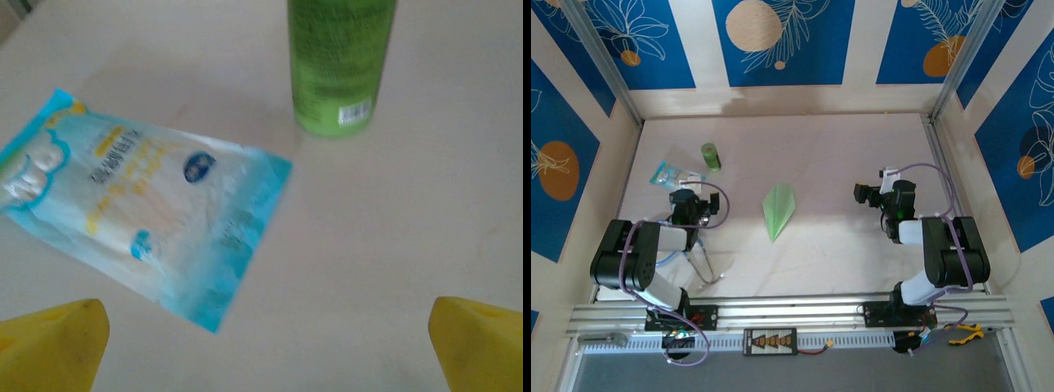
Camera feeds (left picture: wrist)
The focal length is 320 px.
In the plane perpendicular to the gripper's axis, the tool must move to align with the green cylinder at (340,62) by 3.4 cm right and 6.3 cm up.
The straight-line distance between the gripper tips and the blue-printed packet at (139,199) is 10.4 cm.
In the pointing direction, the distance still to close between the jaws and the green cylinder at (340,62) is 9.1 cm.
